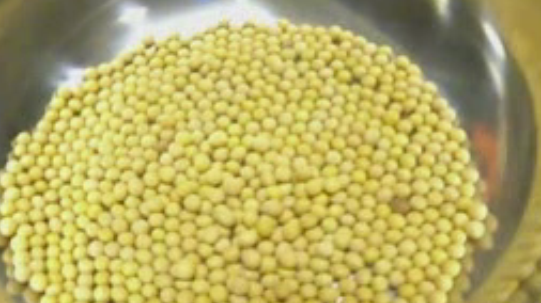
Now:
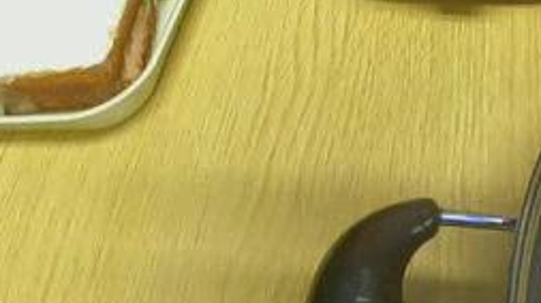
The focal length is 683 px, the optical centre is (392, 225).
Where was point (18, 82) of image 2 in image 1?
out of view
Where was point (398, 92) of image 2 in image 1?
out of view
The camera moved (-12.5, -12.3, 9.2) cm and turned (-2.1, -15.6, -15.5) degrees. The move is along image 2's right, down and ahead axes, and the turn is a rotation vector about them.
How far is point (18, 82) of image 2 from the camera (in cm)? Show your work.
Same point in image 1: out of view, so can't triangulate
Estimated depth ≈ 22.4 cm
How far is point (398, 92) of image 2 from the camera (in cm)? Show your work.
Same point in image 1: out of view, so can't triangulate
Estimated depth ≈ 25.3 cm
